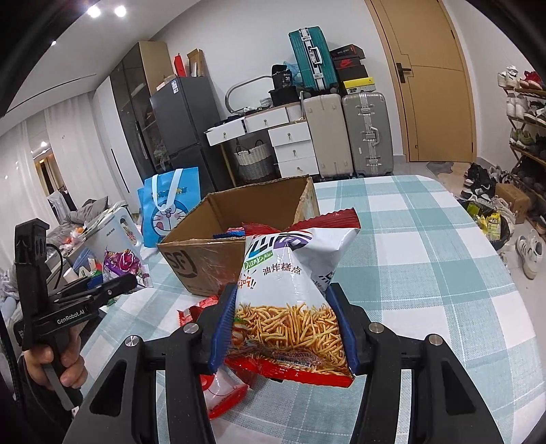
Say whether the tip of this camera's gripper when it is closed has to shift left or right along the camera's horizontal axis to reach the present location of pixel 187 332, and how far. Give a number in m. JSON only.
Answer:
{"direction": "left", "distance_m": 0.038}

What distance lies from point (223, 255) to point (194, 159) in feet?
8.153

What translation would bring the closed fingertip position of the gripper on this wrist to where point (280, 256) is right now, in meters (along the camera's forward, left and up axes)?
(-0.022, 0.002, 0.026)

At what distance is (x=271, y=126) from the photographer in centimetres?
183.9

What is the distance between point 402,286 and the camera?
23.2 cm

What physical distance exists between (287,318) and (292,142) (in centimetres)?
201.8

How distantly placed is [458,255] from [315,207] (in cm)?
24.0

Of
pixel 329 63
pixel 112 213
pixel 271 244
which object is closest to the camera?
pixel 271 244

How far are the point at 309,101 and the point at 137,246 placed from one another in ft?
5.671

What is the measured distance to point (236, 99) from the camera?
241.9 cm

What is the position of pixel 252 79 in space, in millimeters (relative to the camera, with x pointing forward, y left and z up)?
(2191, 405, 2091)

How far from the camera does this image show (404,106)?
176.1 centimetres

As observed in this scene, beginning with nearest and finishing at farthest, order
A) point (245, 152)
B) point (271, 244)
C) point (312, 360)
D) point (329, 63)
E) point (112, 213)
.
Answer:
point (312, 360) < point (271, 244) < point (112, 213) < point (329, 63) < point (245, 152)

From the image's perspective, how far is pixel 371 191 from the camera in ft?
1.580

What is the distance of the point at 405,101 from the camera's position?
172.5 centimetres

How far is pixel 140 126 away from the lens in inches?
84.01

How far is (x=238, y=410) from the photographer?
15.1 centimetres

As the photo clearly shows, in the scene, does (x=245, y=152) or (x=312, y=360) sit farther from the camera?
(x=245, y=152)

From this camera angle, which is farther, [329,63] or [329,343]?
[329,63]

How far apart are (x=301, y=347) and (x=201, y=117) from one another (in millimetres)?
2928

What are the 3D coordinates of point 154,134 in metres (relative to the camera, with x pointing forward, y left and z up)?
(2.267, 1.787, 1.427)

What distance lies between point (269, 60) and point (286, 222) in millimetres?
2767

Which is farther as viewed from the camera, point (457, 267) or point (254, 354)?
point (457, 267)

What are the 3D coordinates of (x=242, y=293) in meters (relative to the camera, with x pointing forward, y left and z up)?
(0.101, 0.020, -0.029)

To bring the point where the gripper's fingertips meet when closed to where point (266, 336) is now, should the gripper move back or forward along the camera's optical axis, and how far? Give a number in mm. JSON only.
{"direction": "back", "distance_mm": 45}

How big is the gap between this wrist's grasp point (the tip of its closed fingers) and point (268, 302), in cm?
3.7

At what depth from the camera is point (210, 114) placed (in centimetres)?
243.1
